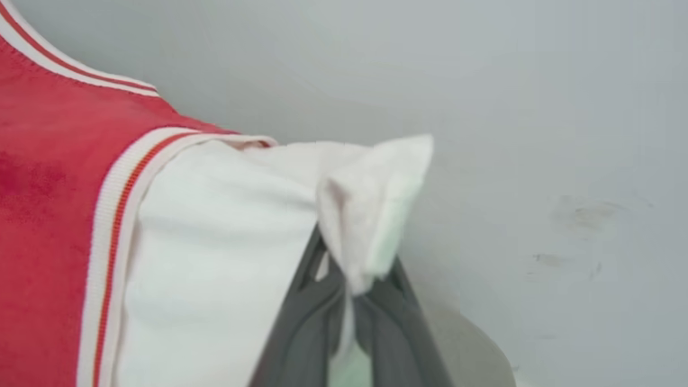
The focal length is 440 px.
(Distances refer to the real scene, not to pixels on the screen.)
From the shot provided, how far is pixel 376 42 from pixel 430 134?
127mm

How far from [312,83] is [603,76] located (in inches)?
12.53

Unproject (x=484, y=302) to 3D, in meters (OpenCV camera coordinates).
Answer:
(0.223, 0.175, 0.699)

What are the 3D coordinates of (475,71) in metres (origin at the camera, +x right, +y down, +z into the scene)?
(0.140, -0.131, 0.471)

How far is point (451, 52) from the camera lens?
0.467 metres

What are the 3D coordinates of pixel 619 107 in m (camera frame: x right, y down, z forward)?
(0.281, -0.088, 0.446)

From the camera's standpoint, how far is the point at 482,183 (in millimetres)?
557

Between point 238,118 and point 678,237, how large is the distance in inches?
22.84

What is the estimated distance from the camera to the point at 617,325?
2.100 ft

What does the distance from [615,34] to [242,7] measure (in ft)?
1.284

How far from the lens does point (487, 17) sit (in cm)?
43.4

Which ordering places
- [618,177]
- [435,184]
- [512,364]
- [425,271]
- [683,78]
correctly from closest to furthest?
1. [683,78]
2. [618,177]
3. [435,184]
4. [425,271]
5. [512,364]

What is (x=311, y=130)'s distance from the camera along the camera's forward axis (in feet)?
1.939

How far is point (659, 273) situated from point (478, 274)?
231 millimetres

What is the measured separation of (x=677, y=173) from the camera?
468mm

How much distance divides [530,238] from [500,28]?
288 mm

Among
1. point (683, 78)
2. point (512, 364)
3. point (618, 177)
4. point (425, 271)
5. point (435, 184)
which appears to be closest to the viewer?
point (683, 78)

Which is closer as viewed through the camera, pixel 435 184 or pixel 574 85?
pixel 574 85

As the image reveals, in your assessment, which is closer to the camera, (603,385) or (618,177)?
(618,177)

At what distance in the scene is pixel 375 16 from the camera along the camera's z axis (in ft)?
1.538

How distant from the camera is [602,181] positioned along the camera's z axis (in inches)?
19.79

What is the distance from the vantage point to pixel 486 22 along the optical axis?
43.6 cm

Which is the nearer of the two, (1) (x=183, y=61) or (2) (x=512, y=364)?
(1) (x=183, y=61)
